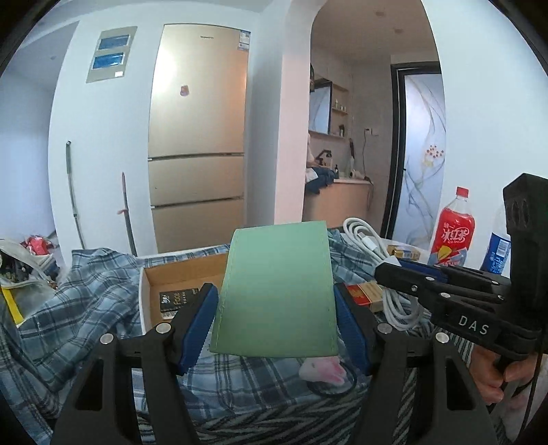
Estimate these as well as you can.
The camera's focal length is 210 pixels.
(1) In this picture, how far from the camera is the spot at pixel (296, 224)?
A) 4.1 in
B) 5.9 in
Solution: B
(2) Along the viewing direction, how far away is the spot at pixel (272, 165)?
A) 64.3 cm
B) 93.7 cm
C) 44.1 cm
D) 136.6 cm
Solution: D
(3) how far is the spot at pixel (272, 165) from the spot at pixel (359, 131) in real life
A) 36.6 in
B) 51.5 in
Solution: B
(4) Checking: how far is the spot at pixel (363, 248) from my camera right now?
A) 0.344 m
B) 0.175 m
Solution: B
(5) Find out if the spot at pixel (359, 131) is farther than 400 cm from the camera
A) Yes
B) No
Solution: B
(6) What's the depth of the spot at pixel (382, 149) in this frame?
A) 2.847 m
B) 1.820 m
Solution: B
